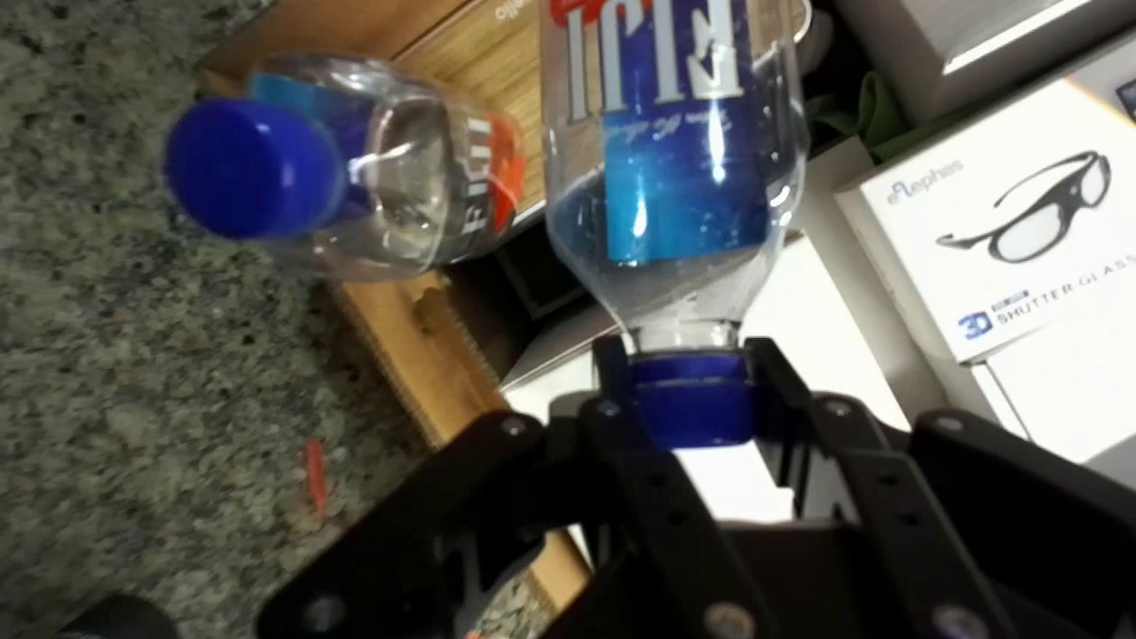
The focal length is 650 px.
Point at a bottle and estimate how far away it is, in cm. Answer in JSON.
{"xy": [352, 167], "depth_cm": 16.5}
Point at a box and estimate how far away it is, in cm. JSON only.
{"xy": [952, 47], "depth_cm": 24.2}
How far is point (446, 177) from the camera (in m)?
0.191
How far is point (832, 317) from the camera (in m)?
0.250
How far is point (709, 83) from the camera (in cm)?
14.1
